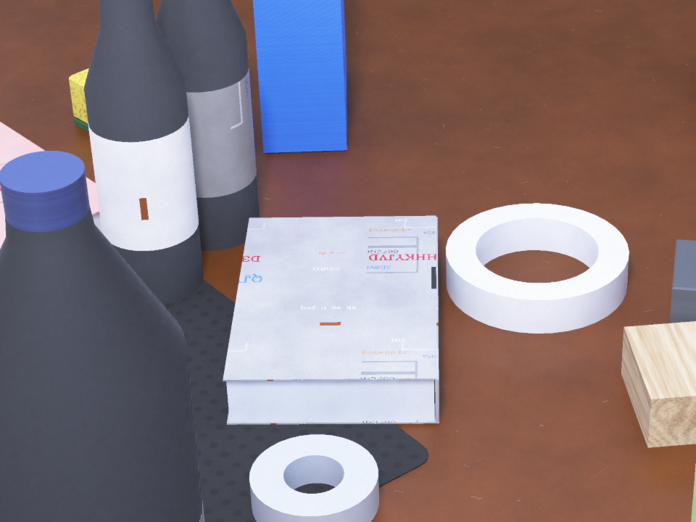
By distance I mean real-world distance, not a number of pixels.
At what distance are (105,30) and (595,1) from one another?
0.562 metres

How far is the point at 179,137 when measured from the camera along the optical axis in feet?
3.534

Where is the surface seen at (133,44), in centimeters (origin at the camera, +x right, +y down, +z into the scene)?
(-12.3, -12.4, 104.3)

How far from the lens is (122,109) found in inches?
41.41

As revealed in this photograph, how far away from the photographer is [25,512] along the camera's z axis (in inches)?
26.25

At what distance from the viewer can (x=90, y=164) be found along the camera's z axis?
1.283 metres

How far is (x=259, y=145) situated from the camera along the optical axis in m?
1.297

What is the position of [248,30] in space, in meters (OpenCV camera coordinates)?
(-0.080, -0.185, 1.460)

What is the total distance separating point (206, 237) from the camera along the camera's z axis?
1.173 m

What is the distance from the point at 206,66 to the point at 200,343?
0.169 metres

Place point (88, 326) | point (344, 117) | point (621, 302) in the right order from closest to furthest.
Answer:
1. point (88, 326)
2. point (621, 302)
3. point (344, 117)

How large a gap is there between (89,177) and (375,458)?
1.241ft

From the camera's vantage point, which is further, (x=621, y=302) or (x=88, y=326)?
(x=621, y=302)

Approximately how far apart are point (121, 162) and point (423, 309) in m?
0.198

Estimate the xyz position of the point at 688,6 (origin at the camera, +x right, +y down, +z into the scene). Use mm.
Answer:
(275, -206, 1468)

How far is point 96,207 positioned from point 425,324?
246mm

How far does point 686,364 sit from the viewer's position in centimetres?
99.8

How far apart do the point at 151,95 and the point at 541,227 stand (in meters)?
0.269

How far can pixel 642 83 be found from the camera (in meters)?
1.357

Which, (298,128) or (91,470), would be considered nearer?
(91,470)

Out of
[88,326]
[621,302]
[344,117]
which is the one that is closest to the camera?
[88,326]

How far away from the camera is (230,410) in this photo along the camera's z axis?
3.335 feet
